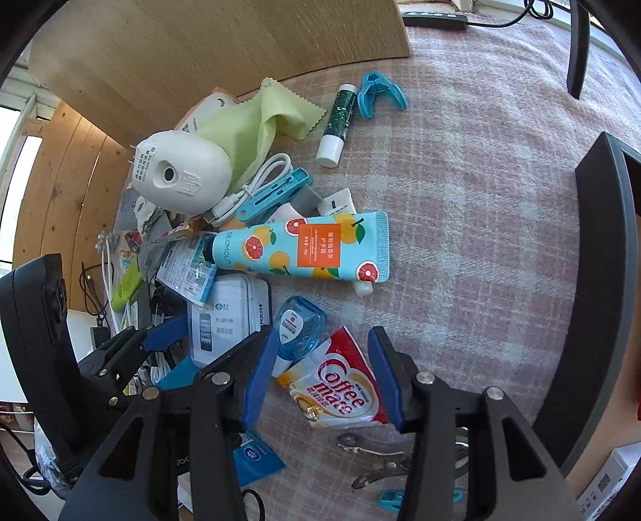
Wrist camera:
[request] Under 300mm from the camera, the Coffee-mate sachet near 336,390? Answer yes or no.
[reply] yes
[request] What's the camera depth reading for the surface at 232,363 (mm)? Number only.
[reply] 85
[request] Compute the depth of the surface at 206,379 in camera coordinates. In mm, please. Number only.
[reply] 72
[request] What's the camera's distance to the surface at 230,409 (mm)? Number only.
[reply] 65
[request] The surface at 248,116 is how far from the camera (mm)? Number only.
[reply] 149
